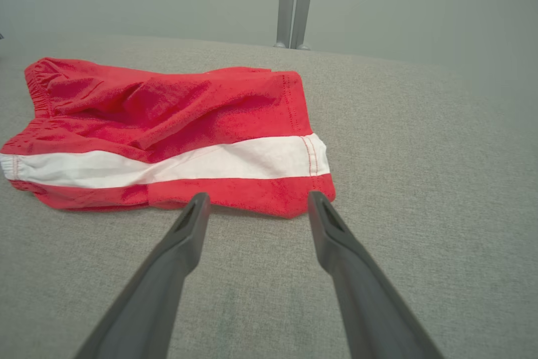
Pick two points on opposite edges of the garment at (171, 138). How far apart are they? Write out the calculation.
Actual size ≈ 29.1 cm
Edges: (20, 132), (326, 146)
Size in pixels = √((326 - 20)² + (146 - 132)²) = 306 px
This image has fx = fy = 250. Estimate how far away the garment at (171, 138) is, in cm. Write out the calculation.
Depth = focal length × actual size / size in pixels = 250 × 29.1 / 306 = 23.8 cm
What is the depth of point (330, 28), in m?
0.63
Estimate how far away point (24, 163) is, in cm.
21.2
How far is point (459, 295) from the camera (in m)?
0.19
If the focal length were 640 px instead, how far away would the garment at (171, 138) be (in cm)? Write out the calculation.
Depth = focal length × actual size / size in pixels = 640 × 29.1 / 306 = 60.9 cm
